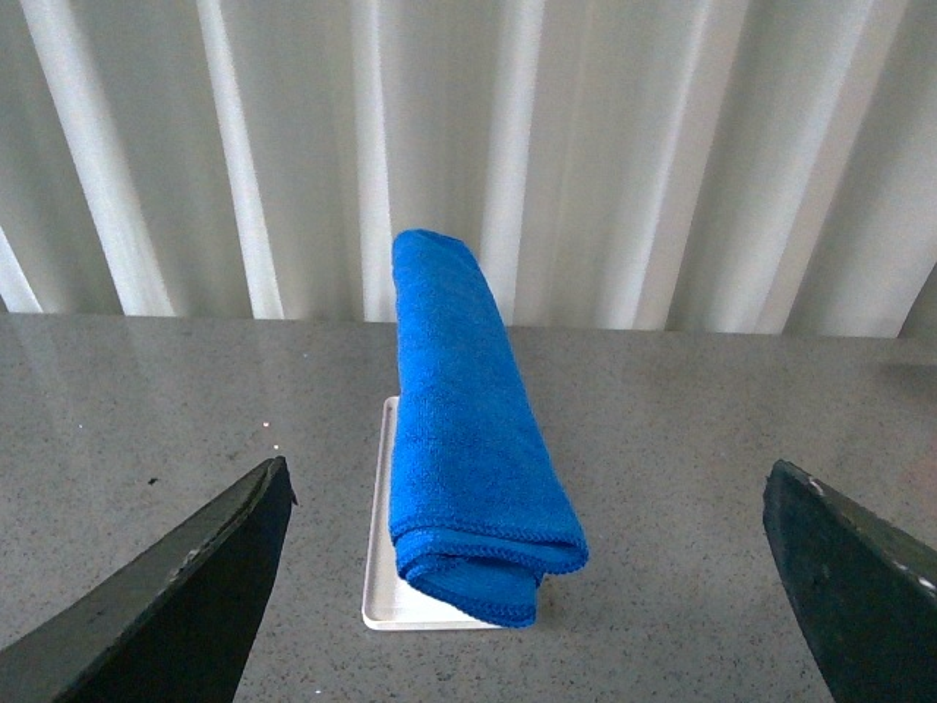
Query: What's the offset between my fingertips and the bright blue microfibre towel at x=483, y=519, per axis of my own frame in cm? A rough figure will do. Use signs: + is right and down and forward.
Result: (0, 13, 13)
